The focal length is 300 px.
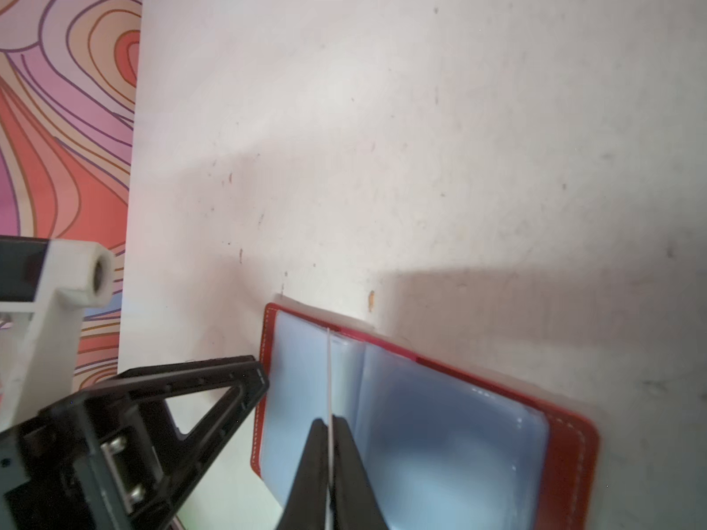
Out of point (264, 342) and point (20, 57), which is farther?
point (20, 57)

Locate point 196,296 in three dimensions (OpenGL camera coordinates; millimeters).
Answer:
(-147, -27, -264)

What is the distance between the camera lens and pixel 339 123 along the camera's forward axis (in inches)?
6.52

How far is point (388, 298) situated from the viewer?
14.1 centimetres

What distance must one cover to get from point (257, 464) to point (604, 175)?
0.221m

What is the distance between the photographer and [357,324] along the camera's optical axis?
0.496ft

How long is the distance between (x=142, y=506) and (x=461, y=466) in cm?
12.7

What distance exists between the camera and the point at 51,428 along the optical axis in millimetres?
114

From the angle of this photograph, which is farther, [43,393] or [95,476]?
[43,393]

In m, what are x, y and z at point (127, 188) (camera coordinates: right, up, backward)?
(-0.379, 0.121, -0.464)

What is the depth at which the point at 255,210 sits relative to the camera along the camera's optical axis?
212 mm

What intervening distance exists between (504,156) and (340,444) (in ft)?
0.350

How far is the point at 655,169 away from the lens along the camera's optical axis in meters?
0.092

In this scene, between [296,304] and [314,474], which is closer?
[314,474]

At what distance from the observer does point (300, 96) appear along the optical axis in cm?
18.7

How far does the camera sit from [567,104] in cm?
10.5

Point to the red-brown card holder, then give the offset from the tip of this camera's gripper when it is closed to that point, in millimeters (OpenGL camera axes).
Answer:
[446,436], offset (45, -11, -22)

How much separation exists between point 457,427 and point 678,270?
0.078 m
